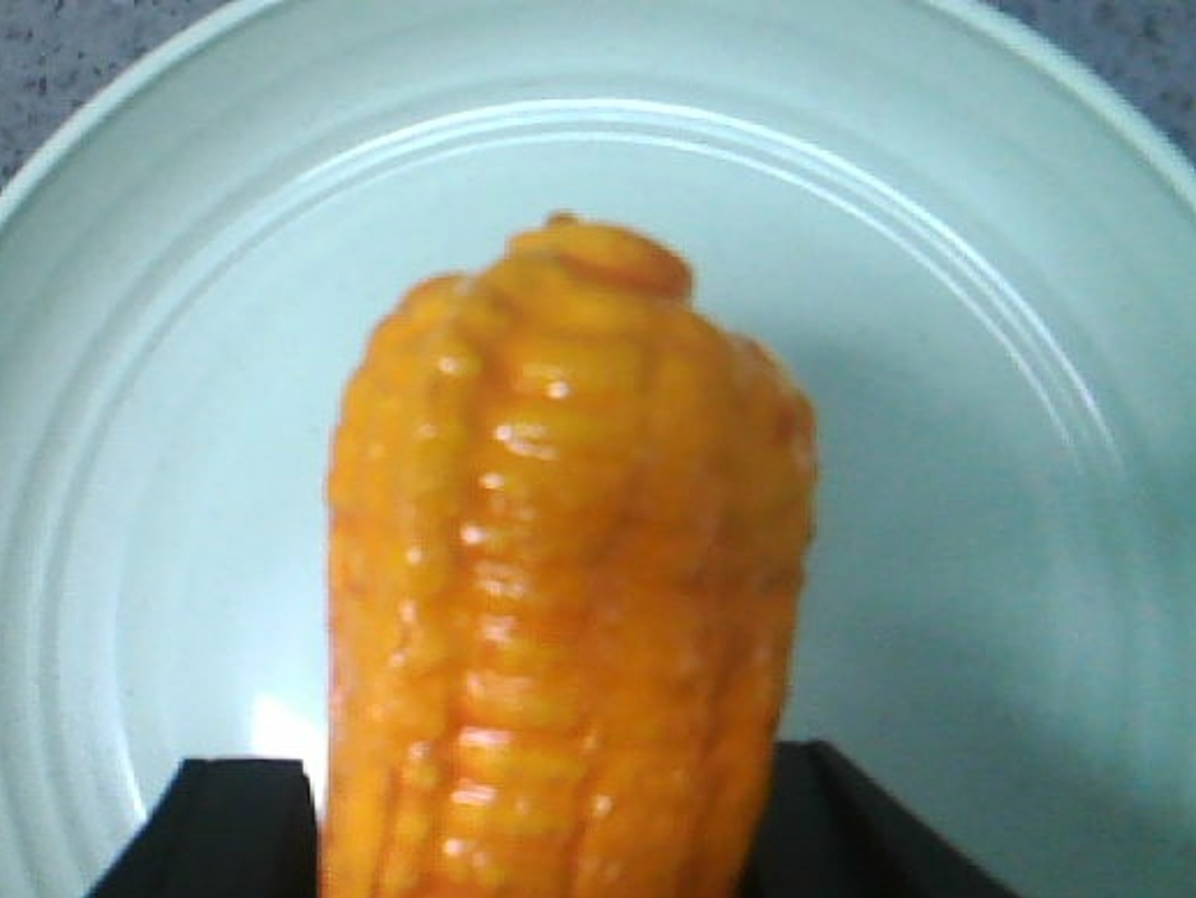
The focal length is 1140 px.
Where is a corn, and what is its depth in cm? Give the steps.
Location: (556, 695)
Opposite edges: (330, 657), (788, 682)
Size in pixels = √((788 − 330)² + (682 − 657)²) = 459 px
Physical size ≈ 3.6 cm
Distance from the camera = focal length × physical size ÷ size in pixels = 1140 × 3.6 ÷ 459 = 8.9 cm
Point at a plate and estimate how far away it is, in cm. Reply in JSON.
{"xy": [49, 461], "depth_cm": 18.3}
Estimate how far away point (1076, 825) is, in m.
0.152
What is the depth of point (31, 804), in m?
0.171
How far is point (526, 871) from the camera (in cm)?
8.3
